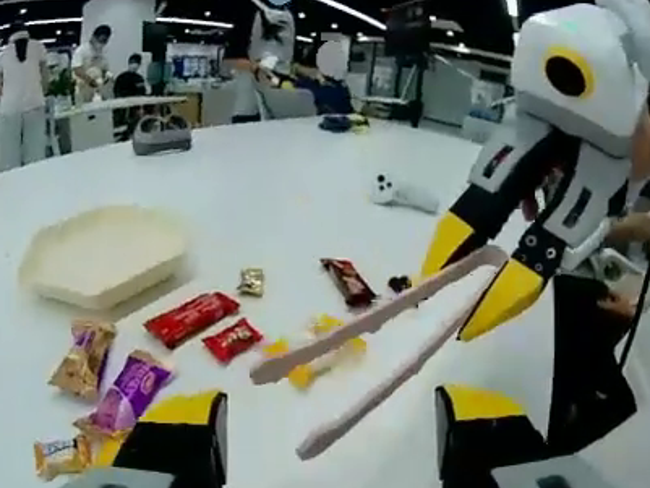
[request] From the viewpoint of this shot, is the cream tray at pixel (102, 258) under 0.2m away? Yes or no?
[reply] No
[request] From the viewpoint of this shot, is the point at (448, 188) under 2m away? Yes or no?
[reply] Yes
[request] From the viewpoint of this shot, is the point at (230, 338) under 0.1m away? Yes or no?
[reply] No
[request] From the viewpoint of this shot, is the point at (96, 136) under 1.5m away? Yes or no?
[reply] No
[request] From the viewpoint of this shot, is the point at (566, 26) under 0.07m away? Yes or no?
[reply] No
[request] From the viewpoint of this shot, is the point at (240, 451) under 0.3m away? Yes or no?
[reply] Yes
